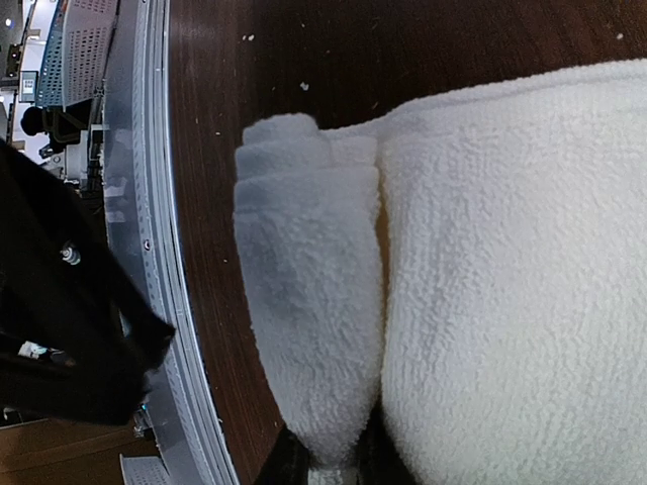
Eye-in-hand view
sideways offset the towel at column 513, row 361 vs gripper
3.3 cm right
